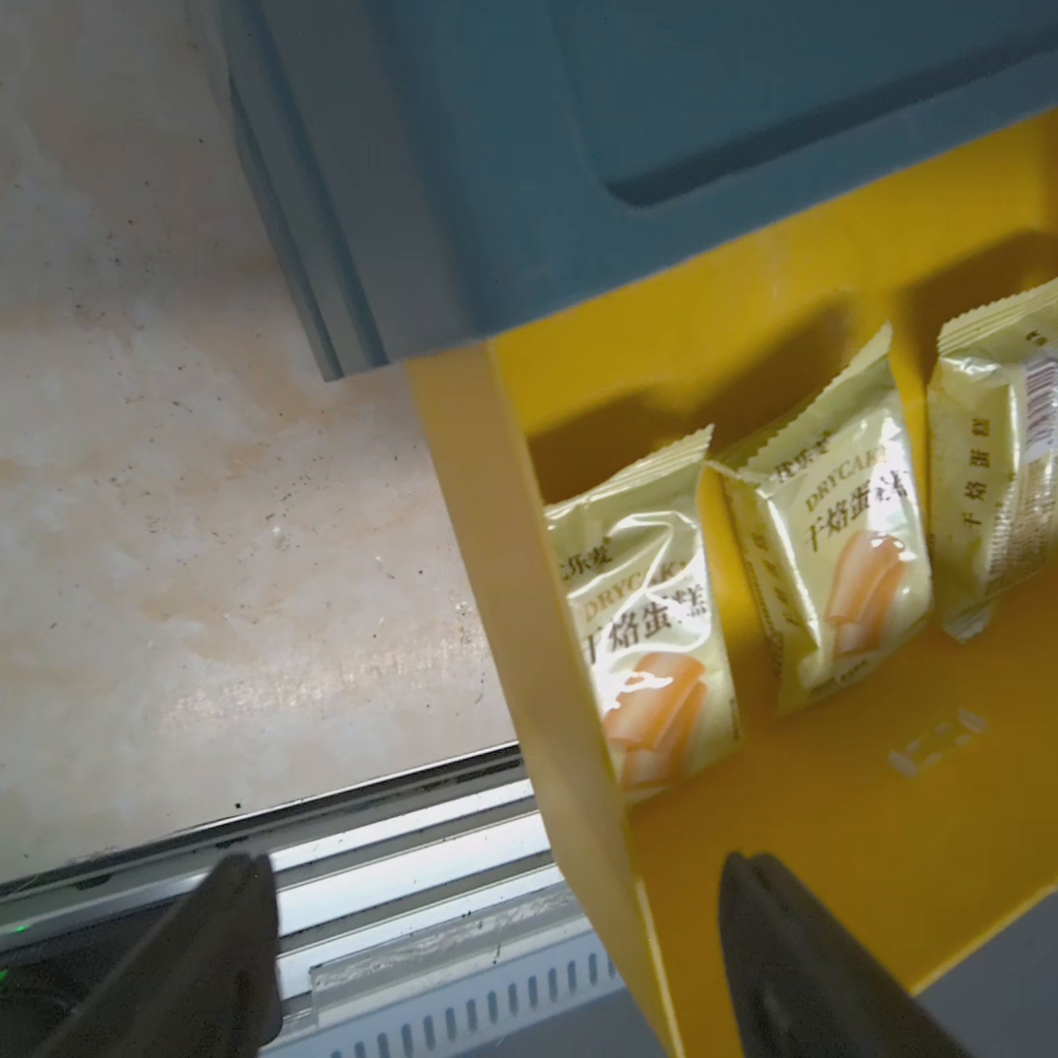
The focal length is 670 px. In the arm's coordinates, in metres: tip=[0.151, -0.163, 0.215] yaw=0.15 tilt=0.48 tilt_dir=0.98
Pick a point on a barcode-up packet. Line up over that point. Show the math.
Barcode-up packet: at (1014, 382)
Spot straight below the gripper: (315, 557)
Offset right in the picture ≈ 0.150 m
Offset up in the picture ≈ 0.065 m
Picture right, in the arm's axes = (cos(yaw), sin(yaw)) = (cos(0.15), sin(0.15)) = (0.989, 0.149)
Picture up, in the arm's axes = (-sin(yaw), cos(yaw)) = (-0.149, 0.989)
Move = offset right × picture right + offset up × picture up = 0.150 × (0.989, 0.149) + 0.065 × (-0.149, 0.989) = (0.139, 0.087) m
Target = tip + move = (0.151, -0.163) + (0.139, 0.087) = (0.290, -0.076) m
Length of the move = √(0.139² + 0.087²) = 0.164 m
Lined up already (within 0.02 m)? 0.164 ≥ 0.02, so no
